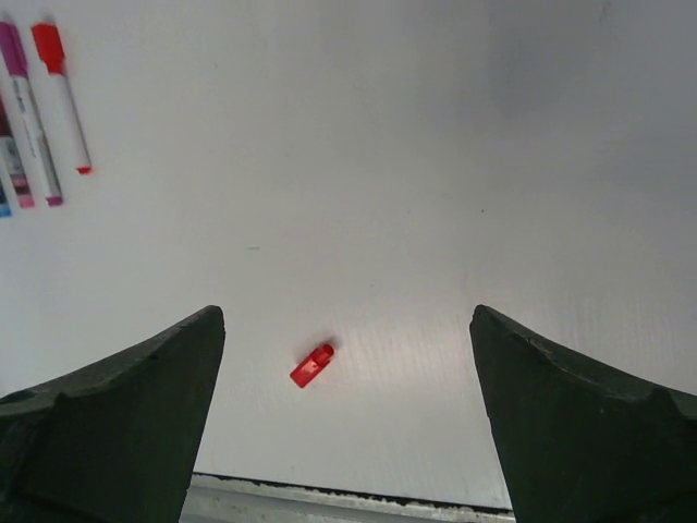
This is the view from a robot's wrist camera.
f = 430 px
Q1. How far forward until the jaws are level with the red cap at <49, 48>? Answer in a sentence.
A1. The approach-axis offset between the TCP and the red cap at <49, 48> is 229 mm.

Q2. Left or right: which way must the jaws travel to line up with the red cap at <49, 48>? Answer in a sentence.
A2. From the hand's current position, the red cap at <49, 48> is to the left.

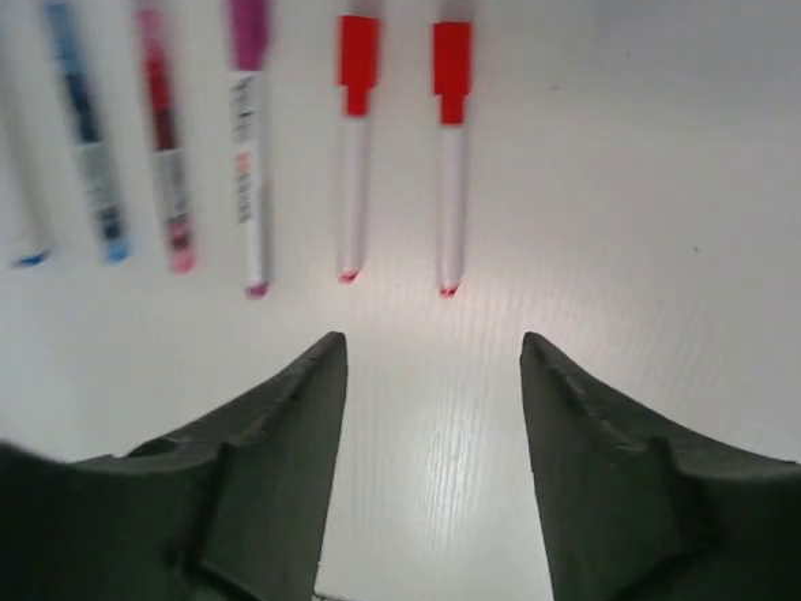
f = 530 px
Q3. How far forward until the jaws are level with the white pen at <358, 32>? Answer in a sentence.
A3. The approach-axis offset between the TCP and the white pen at <358, 32> is 101 mm.

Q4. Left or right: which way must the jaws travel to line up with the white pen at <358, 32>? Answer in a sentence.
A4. From the hand's current position, the white pen at <358, 32> is to the left.

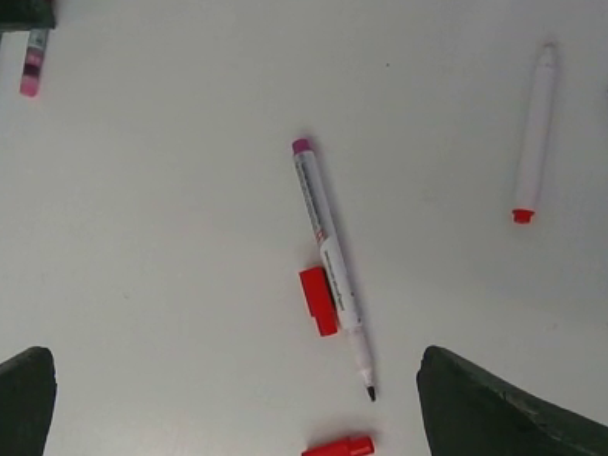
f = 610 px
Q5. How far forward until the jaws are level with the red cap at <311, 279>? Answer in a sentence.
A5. The approach-axis offset between the TCP and the red cap at <311, 279> is 110 mm.

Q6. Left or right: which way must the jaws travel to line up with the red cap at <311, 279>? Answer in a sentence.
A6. From the hand's current position, the red cap at <311, 279> is to the right.

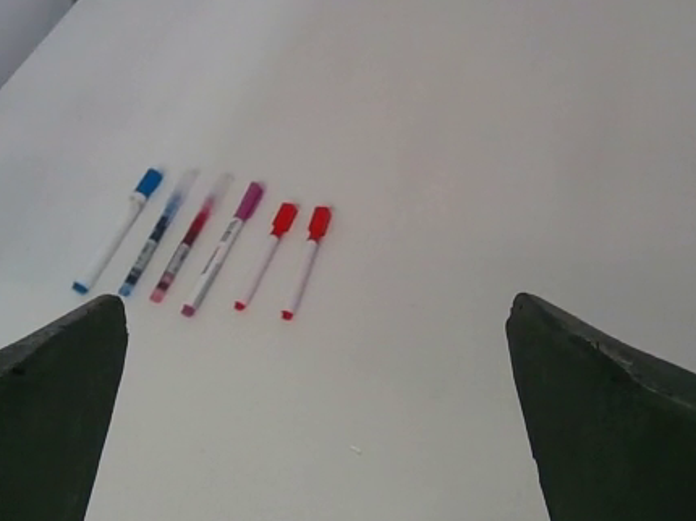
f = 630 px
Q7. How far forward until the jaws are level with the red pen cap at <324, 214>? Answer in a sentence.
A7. The approach-axis offset between the TCP and the red pen cap at <324, 214> is 273 mm.

